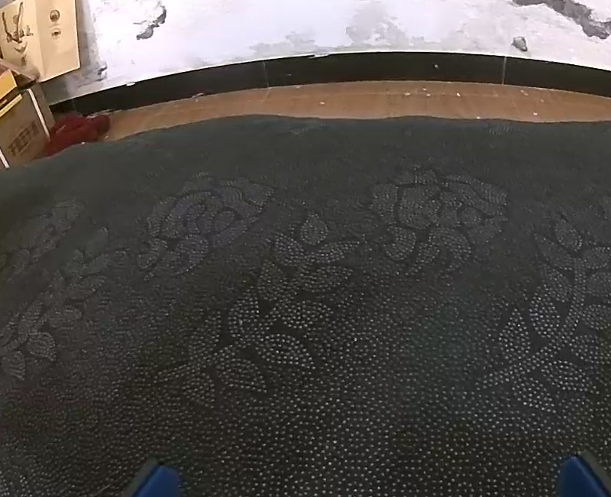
Query: Quick one: depth of the spot at (117, 40)?
Result: ~148 cm.
Query: Is the spot at (247, 404) less than 30 cm away from where the picture was taken?
Result: Yes.
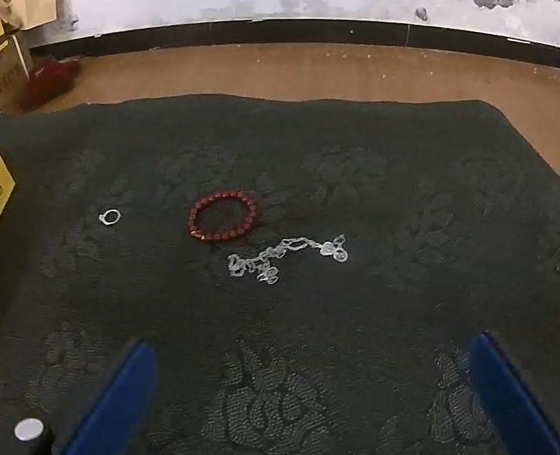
Query: Quick one: depth of the spot at (215, 279)?
Result: ~36 cm.
Query: Is the spot at (427, 447) less than 10 cm away from where the picture was taken?
Result: No.
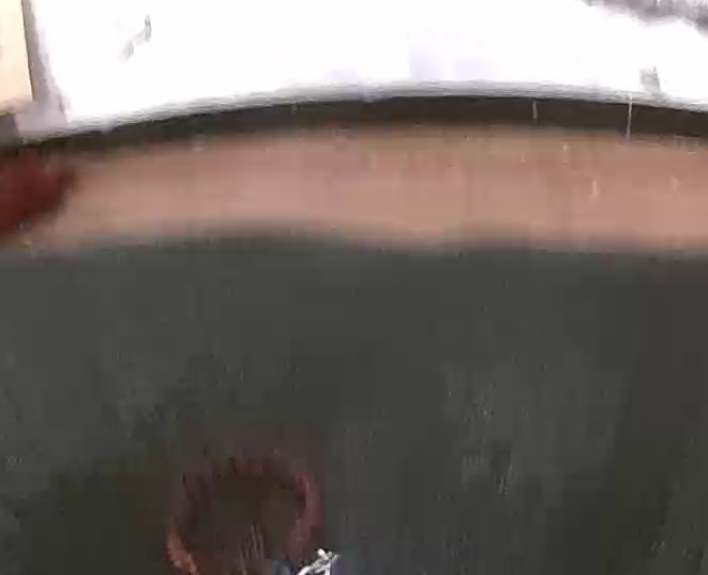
Query: Quick one: depth of the spot at (421, 444)?
Result: ~28 cm.
Query: Is the spot at (327, 336) less than 16 cm away from where the picture was taken?
Result: No.
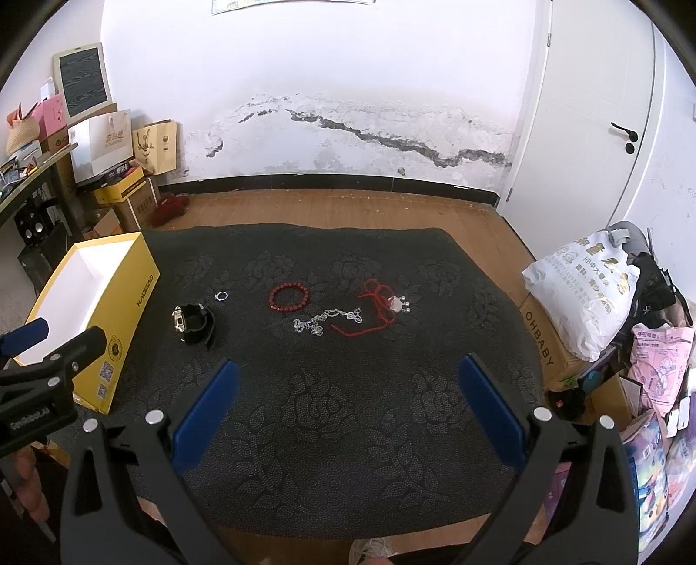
Query: Quick one: depth of the open yellow box seen at (126, 313)?
Result: ~32 cm.
Query: Is the spot at (451, 134) less than 200 cm away from where the picture was taken?
Result: Yes.
